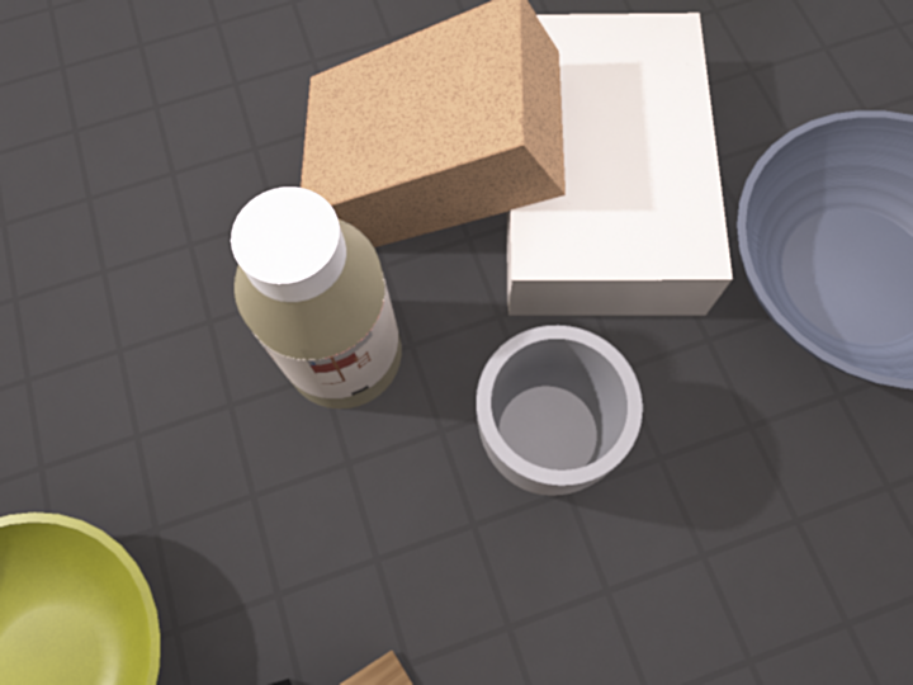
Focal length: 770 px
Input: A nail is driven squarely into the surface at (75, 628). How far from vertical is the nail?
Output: 0°.
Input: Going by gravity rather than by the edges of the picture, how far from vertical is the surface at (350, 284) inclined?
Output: 28°.
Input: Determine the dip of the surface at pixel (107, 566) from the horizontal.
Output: 51°.
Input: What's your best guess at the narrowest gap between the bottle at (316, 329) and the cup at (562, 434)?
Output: 3.7 centimetres.
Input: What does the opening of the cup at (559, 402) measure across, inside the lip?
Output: 4.4 centimetres.
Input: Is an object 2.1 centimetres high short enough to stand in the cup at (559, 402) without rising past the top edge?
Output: Yep.
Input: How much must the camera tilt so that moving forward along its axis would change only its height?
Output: 20°.
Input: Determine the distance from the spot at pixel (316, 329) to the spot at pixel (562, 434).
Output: 10.6 centimetres.
